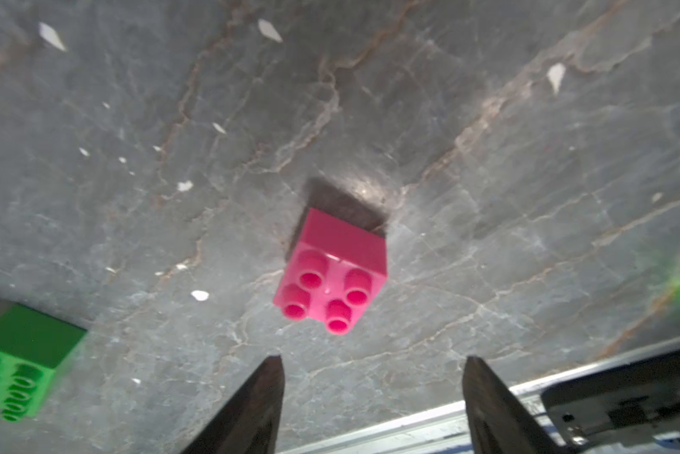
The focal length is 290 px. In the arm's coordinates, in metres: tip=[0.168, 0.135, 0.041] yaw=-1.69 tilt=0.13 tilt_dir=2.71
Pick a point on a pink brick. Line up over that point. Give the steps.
Pink brick: at (334, 279)
Where the gripper would land: (383, 280)
Gap right in the picture ≈ -0.016 m
Gap up in the picture ≈ 0.022 m
Picture right, in the arm's axes = (cos(yaw), sin(yaw)) = (cos(-1.69), sin(-1.69)) = (-0.119, -0.993)
Picture up, in the arm's axes = (-sin(yaw), cos(yaw)) = (0.993, -0.119)
Move = gap right · picture right + gap up · picture up = -0.016 · (-0.119, -0.993) + 0.022 · (0.993, -0.119) = (0.024, 0.013) m
Target = tip + move = (0.168, 0.135) + (0.024, 0.013) = (0.192, 0.148) m
Length of the move = √(0.024² + 0.013²) = 0.027 m
Lined up before the move (within 0.02 m)? 0.027 ≥ 0.02, so no
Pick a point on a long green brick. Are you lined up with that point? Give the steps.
Long green brick: at (39, 348)
Where the gripper would land: (383, 280)
Gap right in the picture ≈ -0.157 m
Gap up in the picture ≈ -0.029 m
Picture right, in the arm's axes = (cos(yaw), sin(yaw)) = (cos(-1.69), sin(-1.69)) = (-0.119, -0.993)
Picture up, in the arm's axes = (-sin(yaw), cos(yaw)) = (0.993, -0.119)
Move = gap right · picture right + gap up · picture up = -0.157 · (-0.119, -0.993) + (-0.029) · (0.993, -0.119) = (-0.010, 0.159) m
Target = tip + move = (0.168, 0.135) + (-0.010, 0.159) = (0.158, 0.294) m
Length of the move = √((-0.010)² + 0.159²) = 0.159 m
Lined up (within 0.02 m)? 0.159 ≥ 0.02, so no
